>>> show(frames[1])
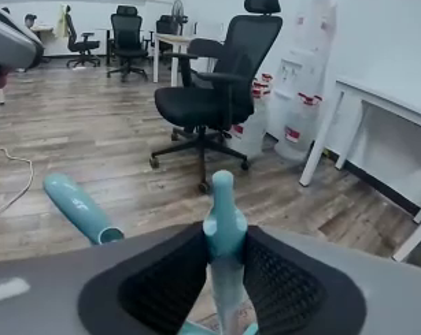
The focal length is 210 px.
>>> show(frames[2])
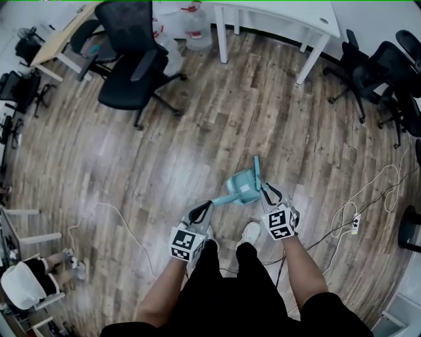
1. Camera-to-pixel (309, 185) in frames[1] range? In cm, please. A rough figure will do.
132
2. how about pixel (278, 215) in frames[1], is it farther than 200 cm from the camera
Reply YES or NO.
NO
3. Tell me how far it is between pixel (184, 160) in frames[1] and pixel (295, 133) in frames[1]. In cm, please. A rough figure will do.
84
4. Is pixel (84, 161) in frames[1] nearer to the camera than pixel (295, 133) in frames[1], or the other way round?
pixel (84, 161) in frames[1]
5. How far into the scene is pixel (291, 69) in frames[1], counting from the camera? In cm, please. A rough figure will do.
144
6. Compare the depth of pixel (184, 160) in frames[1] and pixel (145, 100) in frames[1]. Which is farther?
pixel (145, 100) in frames[1]
